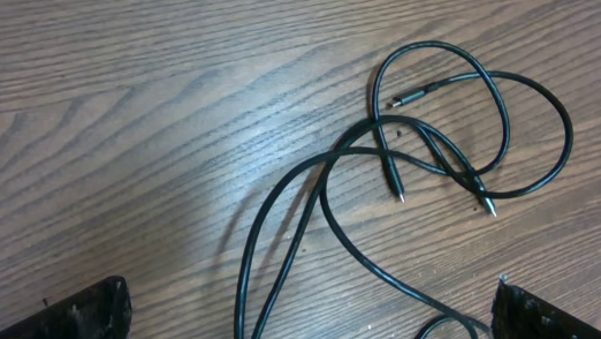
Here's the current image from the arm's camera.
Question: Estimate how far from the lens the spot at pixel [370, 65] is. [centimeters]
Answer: 28.1 centimetres

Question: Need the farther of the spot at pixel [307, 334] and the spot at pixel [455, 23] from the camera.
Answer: the spot at pixel [455, 23]

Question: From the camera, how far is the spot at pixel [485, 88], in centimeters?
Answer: 30.3 centimetres

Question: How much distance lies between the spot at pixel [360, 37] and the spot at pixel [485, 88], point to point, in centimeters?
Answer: 11.5 centimetres

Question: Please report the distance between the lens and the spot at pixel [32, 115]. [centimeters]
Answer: 22.9 centimetres

